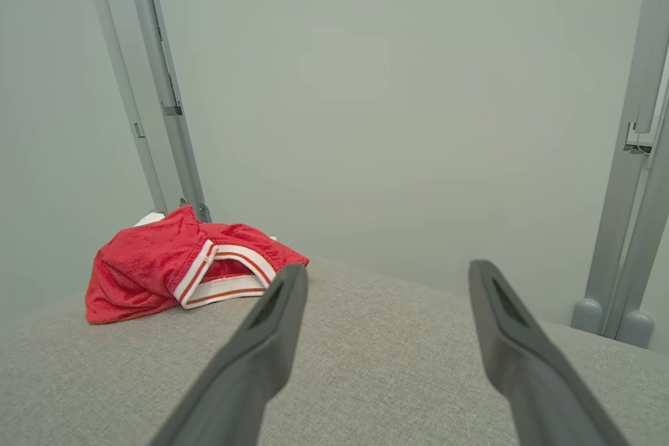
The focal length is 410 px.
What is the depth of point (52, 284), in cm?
88.2
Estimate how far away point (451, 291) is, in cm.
74.9
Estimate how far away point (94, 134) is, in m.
0.901
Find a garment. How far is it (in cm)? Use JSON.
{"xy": [186, 262], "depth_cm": 38.9}
